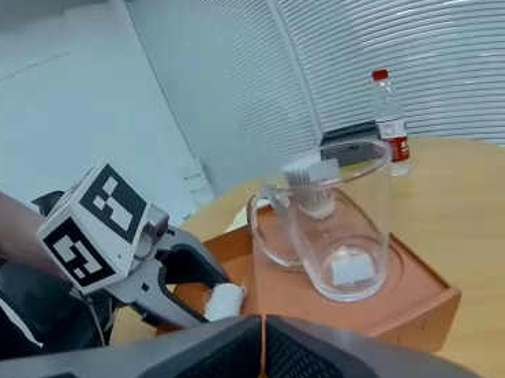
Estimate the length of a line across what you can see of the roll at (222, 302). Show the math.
Real span: about 4.1 cm
Opposite edges: (208, 298), (241, 308)
Span in pixels = sqrt((241 - 208)^2 + (308 - 298)^2) = 34 px
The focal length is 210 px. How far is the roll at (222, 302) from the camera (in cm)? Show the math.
Distance = focal length * real span / span in pixels = 210 * 4.1 / 34 = 25.3 cm
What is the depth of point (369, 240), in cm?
11.6
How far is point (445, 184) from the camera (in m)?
0.323
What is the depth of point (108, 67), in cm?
120.6
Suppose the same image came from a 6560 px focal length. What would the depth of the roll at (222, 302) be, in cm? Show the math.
Distance = focal length * real span / span in pixels = 6560 * 4.1 / 34 = 791.1 cm
